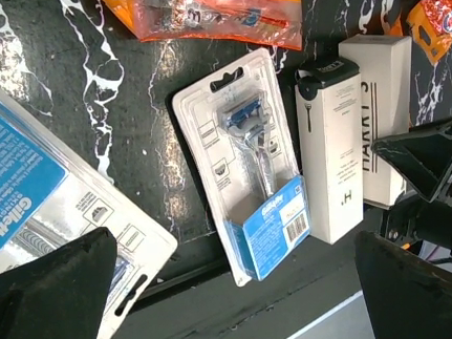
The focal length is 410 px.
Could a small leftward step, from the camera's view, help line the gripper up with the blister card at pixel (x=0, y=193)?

yes

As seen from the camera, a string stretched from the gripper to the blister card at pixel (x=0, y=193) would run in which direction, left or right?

left

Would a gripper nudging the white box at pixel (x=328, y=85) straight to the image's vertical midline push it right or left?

left

